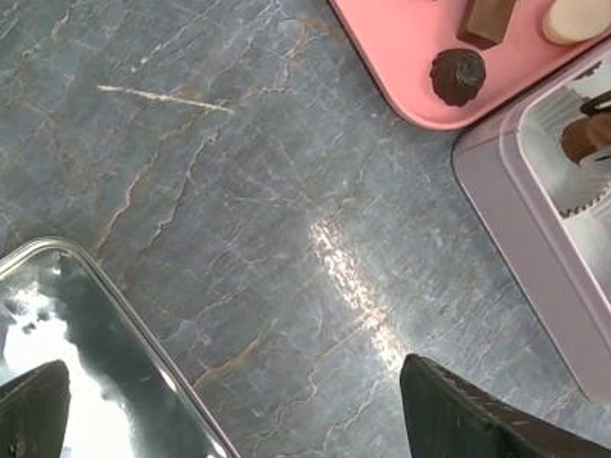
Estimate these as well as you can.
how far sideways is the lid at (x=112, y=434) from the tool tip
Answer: Left by 0.062m.
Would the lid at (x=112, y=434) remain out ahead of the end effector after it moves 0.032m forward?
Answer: Yes.
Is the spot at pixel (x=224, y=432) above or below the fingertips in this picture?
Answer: Below.
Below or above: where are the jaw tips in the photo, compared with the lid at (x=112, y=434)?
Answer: Above.
